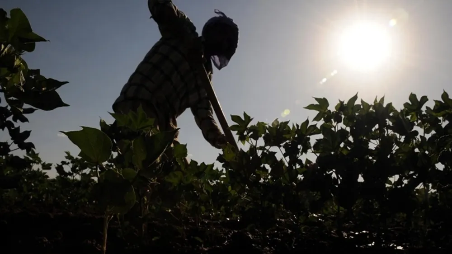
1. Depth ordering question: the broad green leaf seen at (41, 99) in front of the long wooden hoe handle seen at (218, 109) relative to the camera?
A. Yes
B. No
A. Yes
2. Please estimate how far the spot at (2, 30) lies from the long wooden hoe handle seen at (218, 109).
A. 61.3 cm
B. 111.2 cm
B. 111.2 cm
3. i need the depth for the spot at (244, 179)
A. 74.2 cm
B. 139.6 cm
B. 139.6 cm
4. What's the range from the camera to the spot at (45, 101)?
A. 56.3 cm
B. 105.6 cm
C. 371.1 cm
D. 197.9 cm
B. 105.6 cm
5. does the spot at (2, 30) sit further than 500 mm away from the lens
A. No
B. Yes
B. Yes
